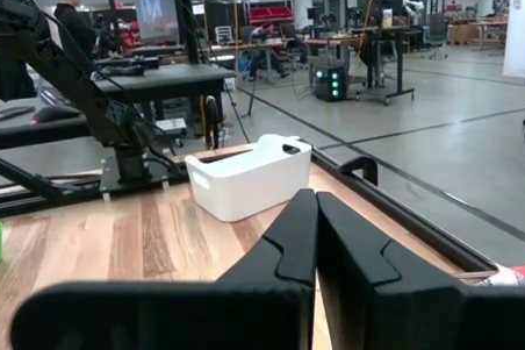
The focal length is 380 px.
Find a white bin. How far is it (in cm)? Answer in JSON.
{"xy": [241, 185], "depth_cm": 57.2}
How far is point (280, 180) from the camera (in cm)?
62.0
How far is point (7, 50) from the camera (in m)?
0.49
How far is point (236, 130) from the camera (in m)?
4.15
